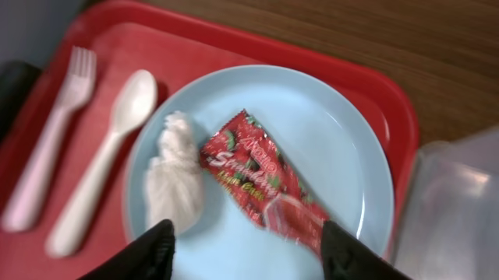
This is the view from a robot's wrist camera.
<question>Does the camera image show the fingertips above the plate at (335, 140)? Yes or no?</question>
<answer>No</answer>
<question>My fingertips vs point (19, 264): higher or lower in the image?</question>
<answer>Higher</answer>
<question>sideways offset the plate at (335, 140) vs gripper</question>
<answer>Right 65 mm</answer>
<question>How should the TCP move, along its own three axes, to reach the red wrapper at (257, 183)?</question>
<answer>Right 7 mm, down 34 mm, forward 83 mm</answer>
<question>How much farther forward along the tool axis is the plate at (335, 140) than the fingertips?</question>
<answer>Around 100 mm</answer>
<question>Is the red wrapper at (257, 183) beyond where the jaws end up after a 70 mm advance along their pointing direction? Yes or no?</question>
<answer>Yes</answer>
